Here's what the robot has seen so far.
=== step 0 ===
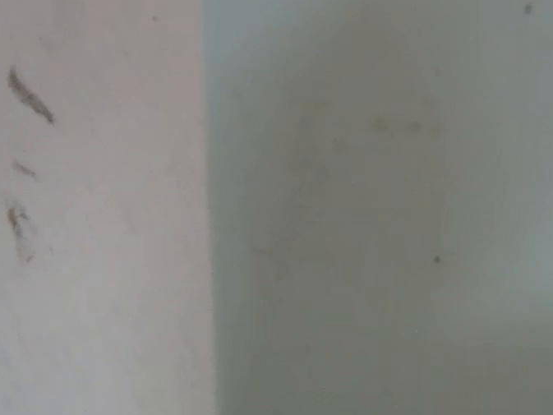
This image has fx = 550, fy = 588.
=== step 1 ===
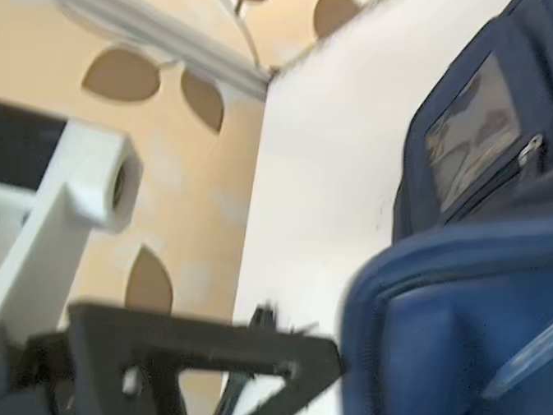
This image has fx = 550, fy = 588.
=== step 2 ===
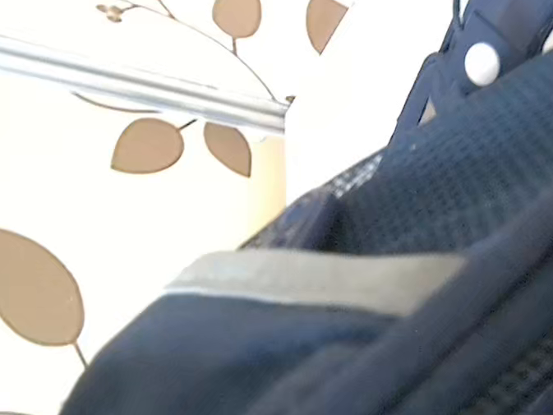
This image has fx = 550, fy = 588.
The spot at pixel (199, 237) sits 0.813 m from the camera.
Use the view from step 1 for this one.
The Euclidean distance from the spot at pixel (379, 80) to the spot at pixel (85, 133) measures 0.412 m.
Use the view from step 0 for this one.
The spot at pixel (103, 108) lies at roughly 0.123 m from the camera.
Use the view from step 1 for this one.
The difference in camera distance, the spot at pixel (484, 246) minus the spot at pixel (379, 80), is -0.448 m.
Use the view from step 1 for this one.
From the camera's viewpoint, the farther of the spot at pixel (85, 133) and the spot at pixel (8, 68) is the spot at pixel (8, 68).
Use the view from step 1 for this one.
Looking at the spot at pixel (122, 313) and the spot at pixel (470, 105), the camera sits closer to the spot at pixel (122, 313).
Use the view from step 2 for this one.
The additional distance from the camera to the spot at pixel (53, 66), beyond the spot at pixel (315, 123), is 0.116 m.
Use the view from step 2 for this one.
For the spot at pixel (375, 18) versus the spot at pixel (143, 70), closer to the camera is the spot at pixel (375, 18).
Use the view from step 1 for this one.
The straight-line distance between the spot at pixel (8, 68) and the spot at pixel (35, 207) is 0.598 m.
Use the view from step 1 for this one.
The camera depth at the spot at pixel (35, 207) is 0.239 m.
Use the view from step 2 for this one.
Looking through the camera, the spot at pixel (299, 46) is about 0.750 m away.
